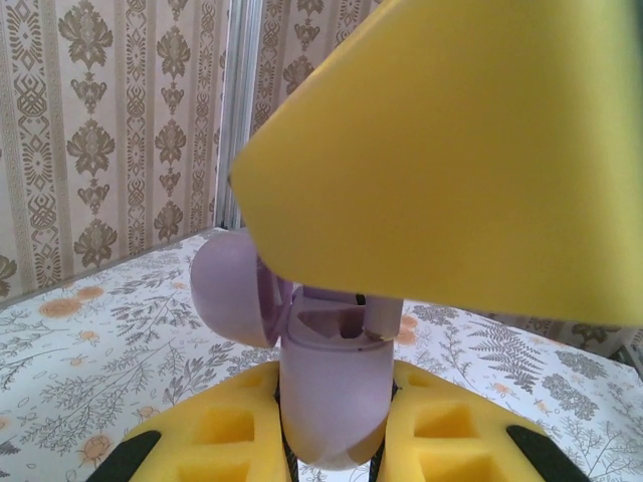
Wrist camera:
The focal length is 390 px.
Prompt: Give the depth of the small pale plastic earbud at pixel (x=380, y=319) relative to the camera. Answer in cm. Use a full sentence.
Response: The z-distance from the camera to the small pale plastic earbud at pixel (x=380, y=319) is 6.3 centimeters.

Prompt: how far is it the small pale plastic earbud at pixel (x=380, y=319) to the lilac rounded plastic charging case at pixel (x=331, y=393)
Answer in cm. Reply in plain English.
Response: Straight-line distance, the small pale plastic earbud at pixel (x=380, y=319) to the lilac rounded plastic charging case at pixel (x=331, y=393): 1.4 centimeters.

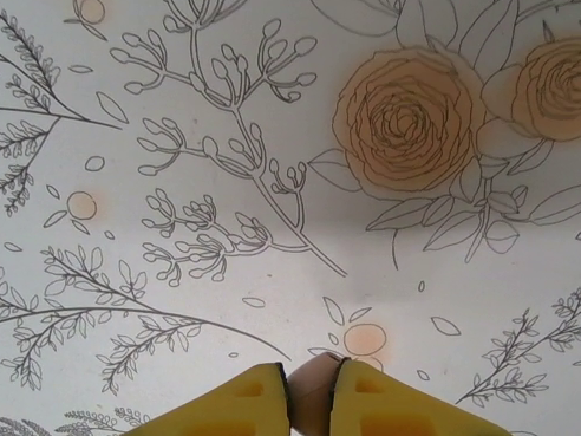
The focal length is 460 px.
Prompt: Give the depth of the cloth at pixel (x=216, y=273) relative to the camera. Answer in cm. Use a full sentence.
Response: The z-distance from the camera to the cloth at pixel (x=216, y=273) is 14.0 centimeters.

Prompt: how far is it the point at (x=428, y=376) to the cloth at pixel (x=216, y=273)
Answer in cm. Reply in plain English.
Response: Straight-line distance, the point at (x=428, y=376) to the cloth at pixel (x=216, y=273): 7.2 centimeters.

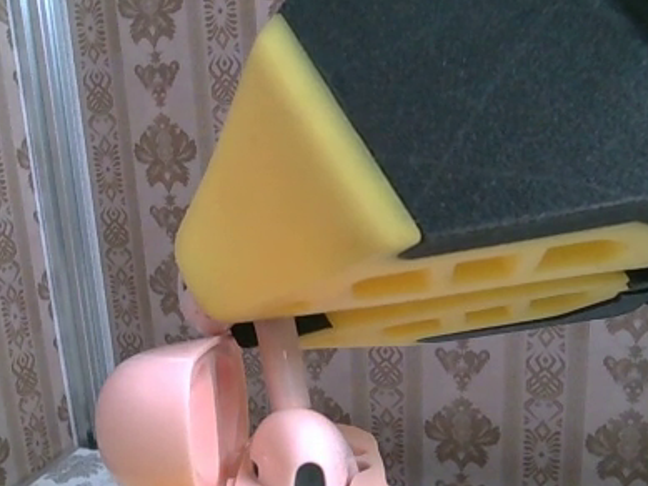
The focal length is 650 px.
Prompt: Give the depth of the point at (x=239, y=237) relative to the camera. Answer in cm. Use a full sentence.
Response: The z-distance from the camera to the point at (x=239, y=237) is 8.6 centimeters.

Prompt: how far is it the point at (x=345, y=388) to the point at (x=525, y=247)
Answer in cm. Reply in plain English.
Response: Straight-line distance, the point at (x=345, y=388) to the point at (x=525, y=247): 57.0 centimeters.

